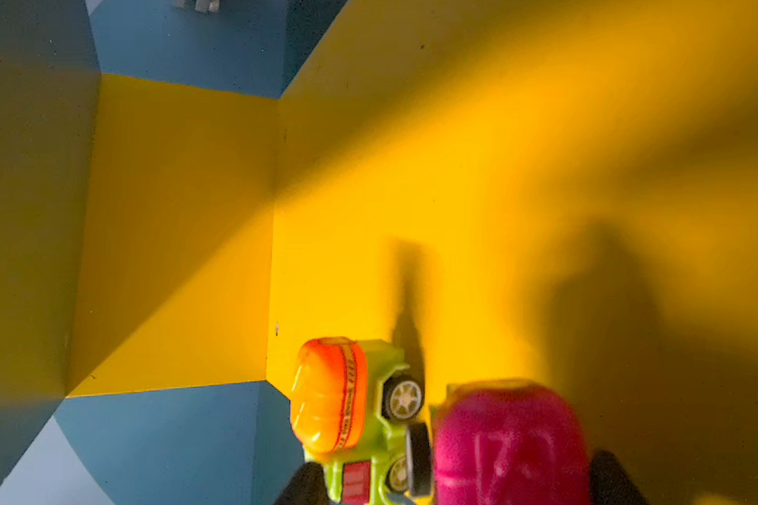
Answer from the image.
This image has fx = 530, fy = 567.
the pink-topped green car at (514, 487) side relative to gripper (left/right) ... right
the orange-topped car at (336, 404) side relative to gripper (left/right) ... left
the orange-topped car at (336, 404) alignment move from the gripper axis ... left: 3.0 centimeters and down: 3.2 centimeters
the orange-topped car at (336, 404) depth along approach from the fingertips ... 5.0 centimeters
